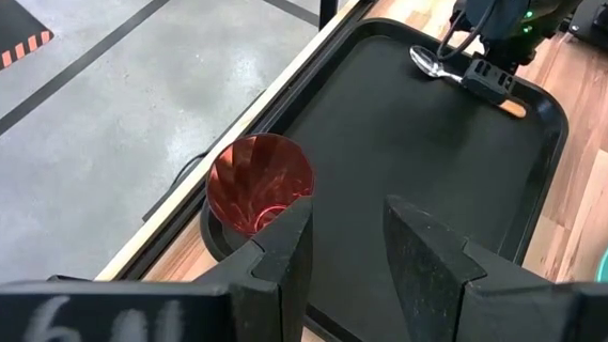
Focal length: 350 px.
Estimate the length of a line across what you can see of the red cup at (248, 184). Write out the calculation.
Real span ≈ 8.8 cm
Endpoints: (212, 210), (299, 148)
Apparent span = √((299 − 212)² + (210 − 148)²) = 107 px
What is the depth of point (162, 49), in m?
1.71
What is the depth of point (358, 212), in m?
0.44
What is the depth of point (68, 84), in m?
1.60
